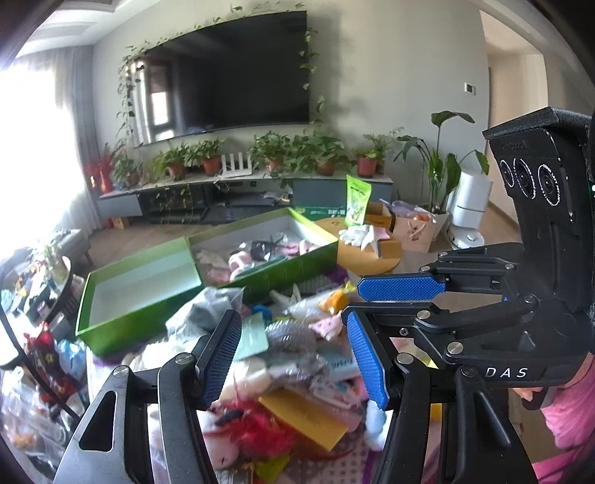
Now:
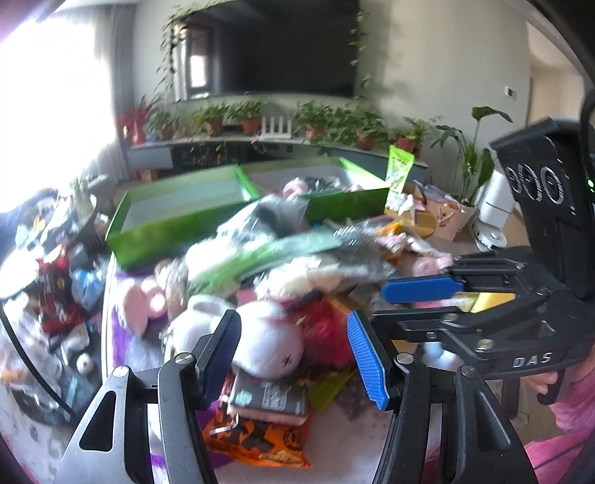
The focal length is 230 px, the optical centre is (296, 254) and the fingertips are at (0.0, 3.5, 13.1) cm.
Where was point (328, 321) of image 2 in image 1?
[252, 430]
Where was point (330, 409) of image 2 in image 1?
[280, 479]
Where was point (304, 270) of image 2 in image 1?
[232, 380]
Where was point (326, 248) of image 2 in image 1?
[254, 353]
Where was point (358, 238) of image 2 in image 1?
[289, 333]
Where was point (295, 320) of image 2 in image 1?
[224, 431]
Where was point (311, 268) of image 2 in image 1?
[238, 378]
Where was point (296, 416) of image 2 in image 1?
out of view
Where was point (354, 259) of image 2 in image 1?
[285, 356]
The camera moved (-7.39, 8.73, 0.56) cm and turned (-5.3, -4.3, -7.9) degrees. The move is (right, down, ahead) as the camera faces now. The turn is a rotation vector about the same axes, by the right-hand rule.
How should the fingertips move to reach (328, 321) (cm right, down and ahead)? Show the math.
Same point in image 1: (252, 430)
Lens distortion: too large to triangulate
Depth by eye ≈ 17.9 cm
Right of the camera ≈ 2.6 cm
Down from the camera ≈ 5.4 cm
Offset = (right, down, depth) - fingertips = (2.6, 5.4, 17.9) - (0.0, 3.5, 13.1) = (2.6, 1.9, 4.8) cm
Would the fingertips close on that exact spot? no
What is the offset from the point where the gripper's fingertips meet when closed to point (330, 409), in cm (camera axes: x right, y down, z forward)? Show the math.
Same point in image 1: (280, 479)
Lens distortion: too large to triangulate
Depth by eye ≈ 19.1 cm
Right of the camera ≈ 3.5 cm
Down from the camera ≈ 15.6 cm
Offset = (right, down, depth) - fingertips = (3.5, 15.6, 19.1) - (0.0, 3.5, 13.1) = (3.5, 12.1, 6.0) cm
Would the fingertips close on that exact spot? no
